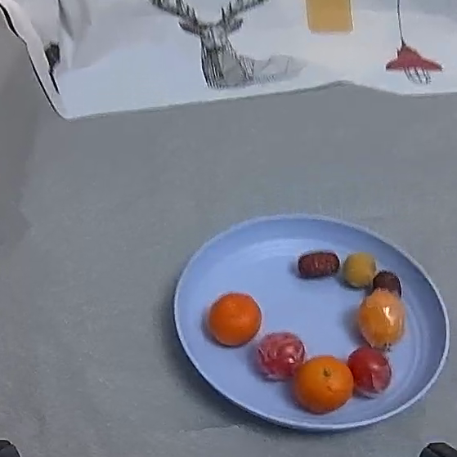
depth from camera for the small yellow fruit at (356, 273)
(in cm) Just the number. 46.1
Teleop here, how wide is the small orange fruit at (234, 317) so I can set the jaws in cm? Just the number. 3.7
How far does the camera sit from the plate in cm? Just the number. 48.0
